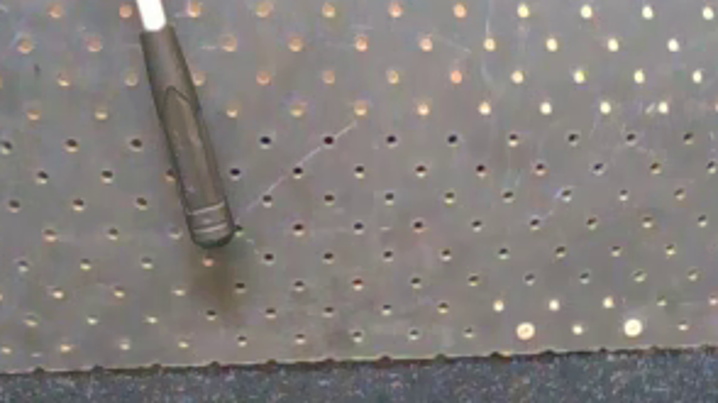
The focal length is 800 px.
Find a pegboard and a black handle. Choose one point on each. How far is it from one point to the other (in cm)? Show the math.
Pegboard: at (655, 76), depth: about 32.5 cm
Black handle: at (211, 221), depth: about 31.5 cm
Offset across the image: about 18.9 cm
Depth offset = 32.5 - 31.5 = 1.0 cm
Total distance = sqrt(offset across the image^2 + depth offset^2) = sqrt(18.9^2 + 1.0^2) = 18.9 cm
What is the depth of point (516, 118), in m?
0.33
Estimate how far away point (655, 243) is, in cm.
35.6
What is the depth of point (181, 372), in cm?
35.9
